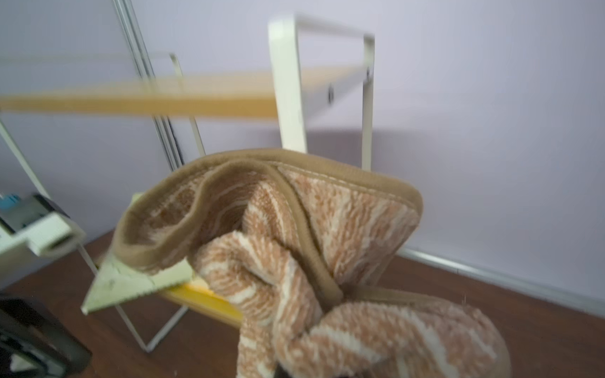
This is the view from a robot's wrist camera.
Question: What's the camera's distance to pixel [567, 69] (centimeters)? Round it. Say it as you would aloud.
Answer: Thirty-one centimetres

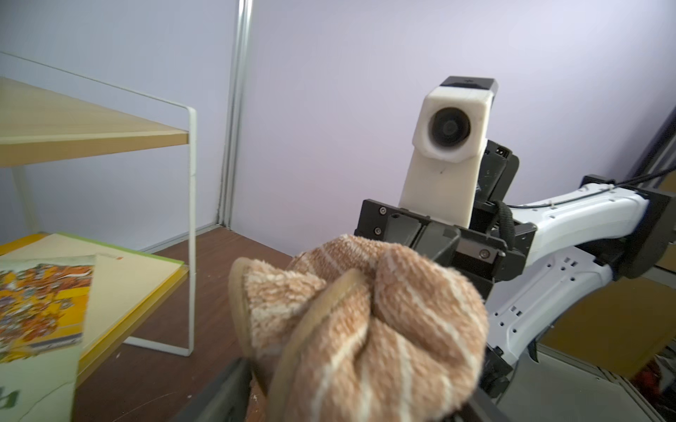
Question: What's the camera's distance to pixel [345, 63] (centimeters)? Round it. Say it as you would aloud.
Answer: Sixty-four centimetres

